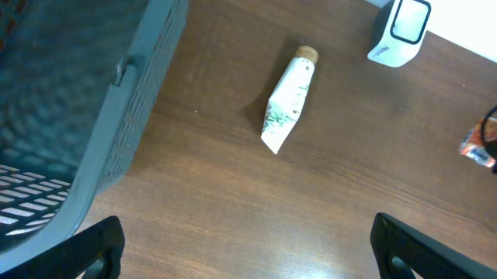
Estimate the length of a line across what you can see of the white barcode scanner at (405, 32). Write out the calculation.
Real size ≈ 10.4 cm
Edge pixels: (373, 25), (423, 37)
Apparent size = √((423 − 373)² + (37 − 25)²) = 51 px
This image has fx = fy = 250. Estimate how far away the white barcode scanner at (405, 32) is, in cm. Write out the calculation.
Distance = focal length × real size / apparent size = 250 × 10.4 / 51 = 51.0 cm
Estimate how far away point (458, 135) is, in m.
0.600
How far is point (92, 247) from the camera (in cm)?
7.8
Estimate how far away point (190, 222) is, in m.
0.451
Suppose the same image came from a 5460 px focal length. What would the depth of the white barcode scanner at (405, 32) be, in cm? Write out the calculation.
Distance = focal length × real size / apparent size = 5460 × 10.4 / 51 = 1113.4 cm
